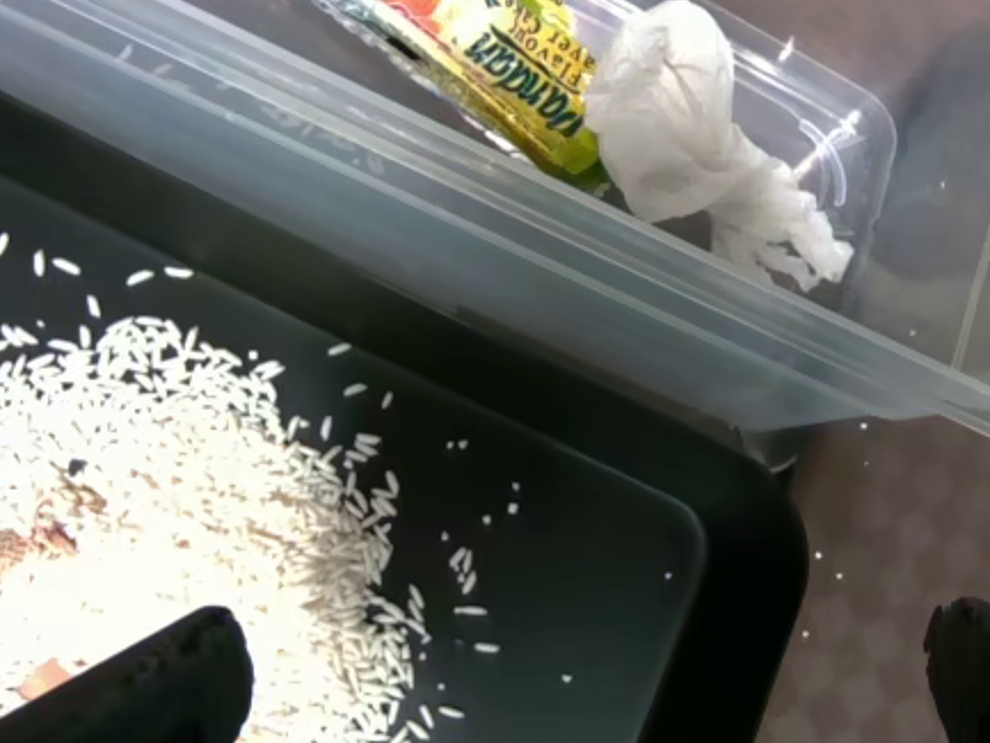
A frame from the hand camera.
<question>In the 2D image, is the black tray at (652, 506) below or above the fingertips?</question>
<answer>Above</answer>
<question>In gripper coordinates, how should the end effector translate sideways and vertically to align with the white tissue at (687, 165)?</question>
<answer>2.6 centimetres right, 3.9 centimetres up</answer>
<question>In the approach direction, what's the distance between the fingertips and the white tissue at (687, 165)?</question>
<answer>~12.0 centimetres</answer>
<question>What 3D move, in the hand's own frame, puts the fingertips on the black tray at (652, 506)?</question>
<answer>2.1 centimetres right, 5.5 centimetres down, 10.7 centimetres forward</answer>
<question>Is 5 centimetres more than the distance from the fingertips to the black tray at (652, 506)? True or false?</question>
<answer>False</answer>
